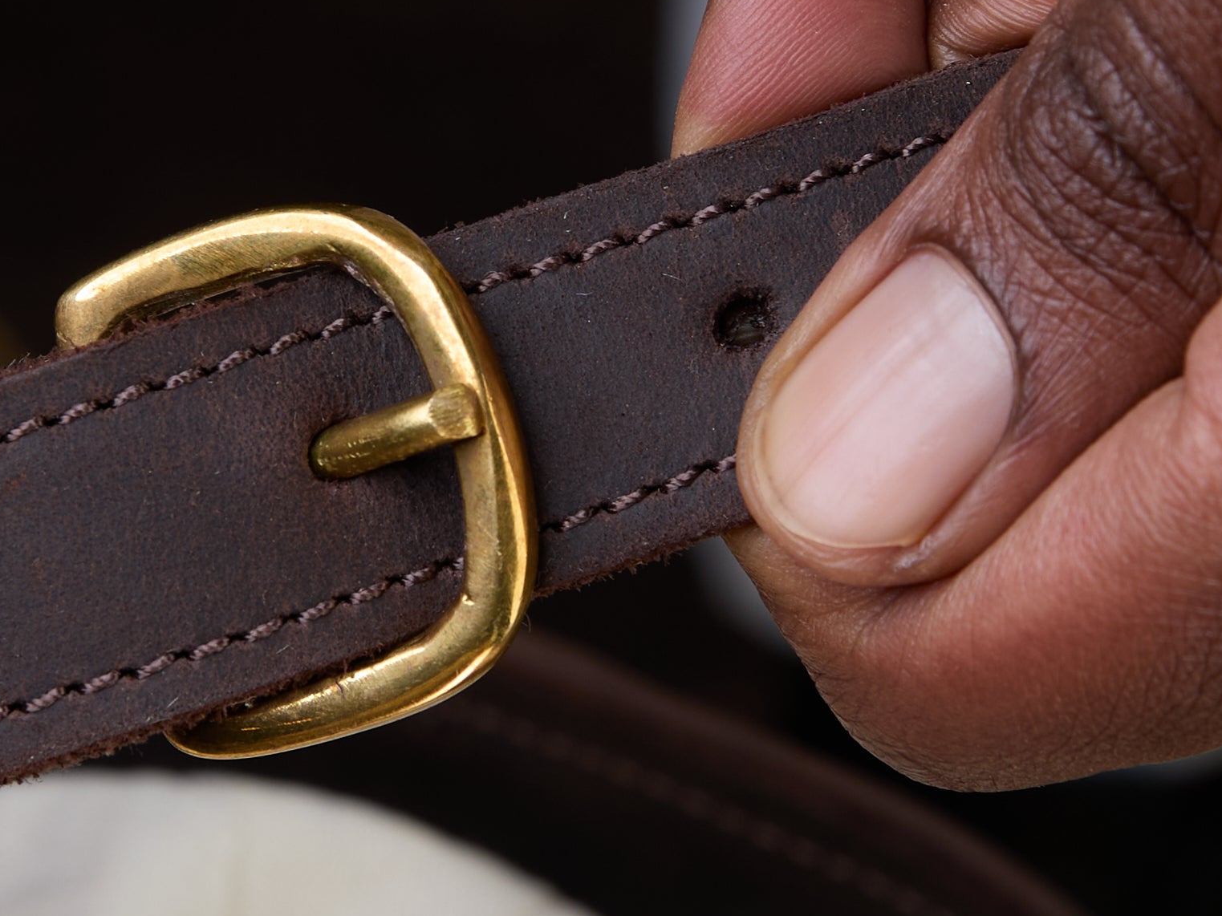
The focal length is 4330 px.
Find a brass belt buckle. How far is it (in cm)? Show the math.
Position in the image: (357, 450)
Opposite edges: (279, 217), (448, 696)
Apparent size = √((448 − 279)² + (696 − 217)²) = 508 px
True size ≈ 2.9 cm
Distance from the camera = focal length × true size ÷ apparent size = 4330 × 2.9 ÷ 508 = 24.7 cm
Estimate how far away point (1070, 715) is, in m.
0.25
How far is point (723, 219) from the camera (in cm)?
25.4
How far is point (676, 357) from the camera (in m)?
0.25
